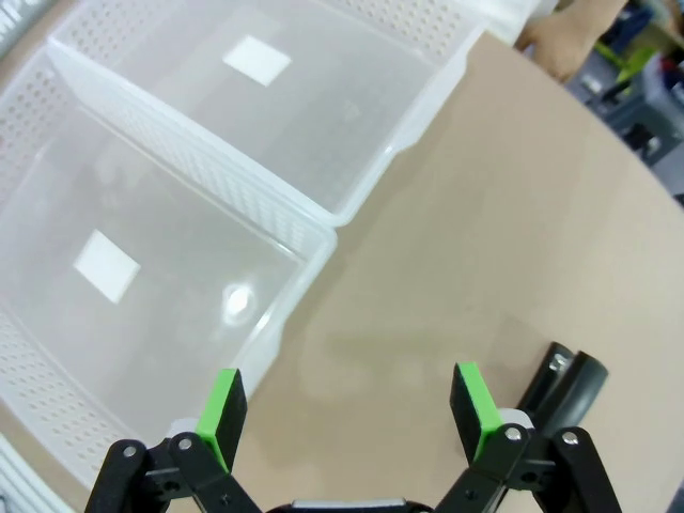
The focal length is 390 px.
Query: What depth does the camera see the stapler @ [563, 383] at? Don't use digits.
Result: Twenty-three centimetres
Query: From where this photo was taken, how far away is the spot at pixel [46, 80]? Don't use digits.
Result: Twenty-two centimetres
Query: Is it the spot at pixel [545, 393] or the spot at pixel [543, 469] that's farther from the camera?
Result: The spot at pixel [545, 393]
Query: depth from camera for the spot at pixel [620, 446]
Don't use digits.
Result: Twenty-seven centimetres
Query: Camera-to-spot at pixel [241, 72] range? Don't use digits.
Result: Twenty-nine centimetres
